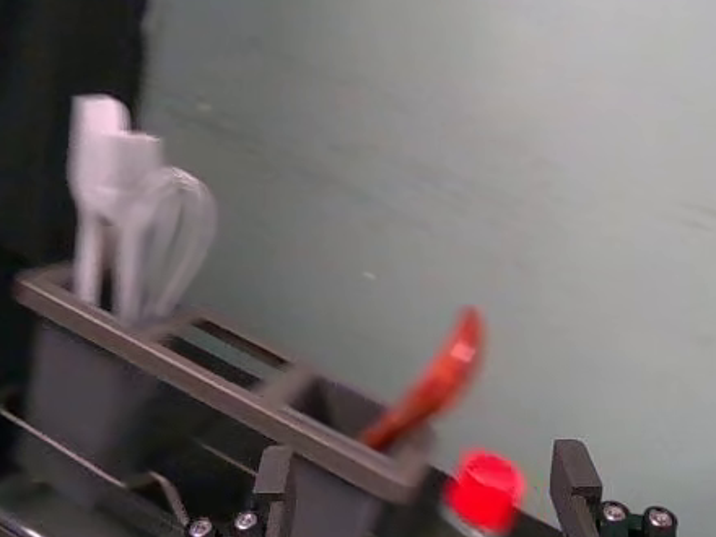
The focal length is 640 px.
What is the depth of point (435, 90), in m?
0.829
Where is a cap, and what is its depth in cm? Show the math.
Position in the image: (487, 490)
Edges: (470, 524), (503, 459)
Size in the image = √((503 − 470)² + (524 − 459)²) = 73 px
Physical size ≈ 3.3 cm
Depth = focal length × physical size ÷ size in the image = 640 × 3.3 ÷ 73 = 28.9 cm
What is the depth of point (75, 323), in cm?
33.1
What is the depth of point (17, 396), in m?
0.381
